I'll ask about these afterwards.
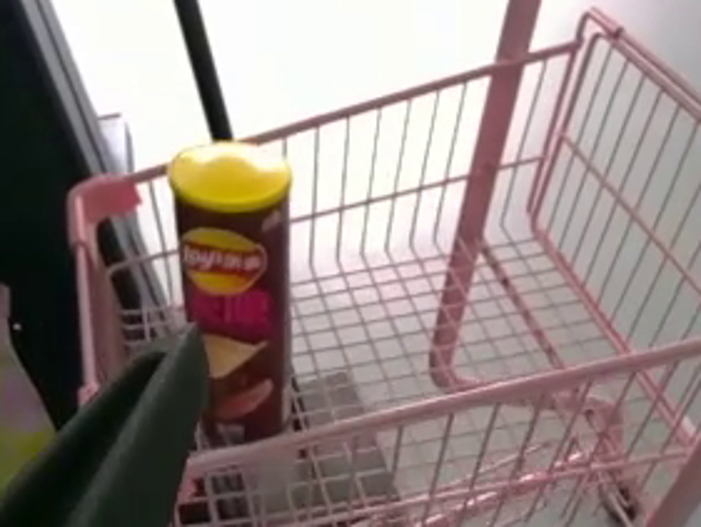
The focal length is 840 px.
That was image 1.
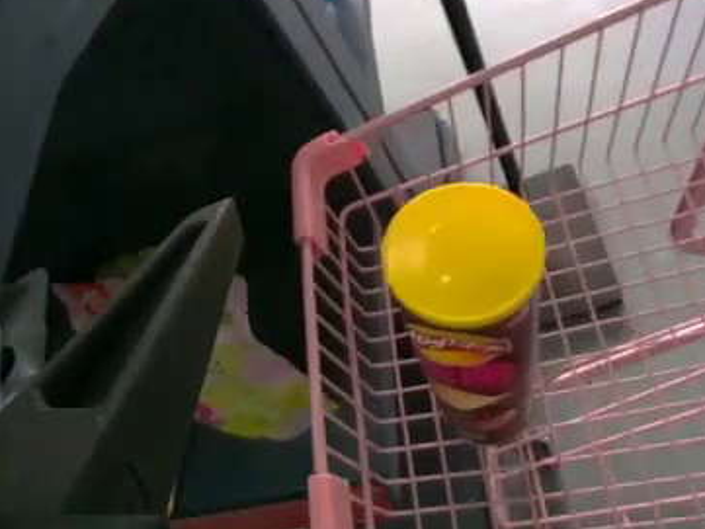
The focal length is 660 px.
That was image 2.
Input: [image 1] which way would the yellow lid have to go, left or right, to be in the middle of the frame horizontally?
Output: right
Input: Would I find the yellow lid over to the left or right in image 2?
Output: right
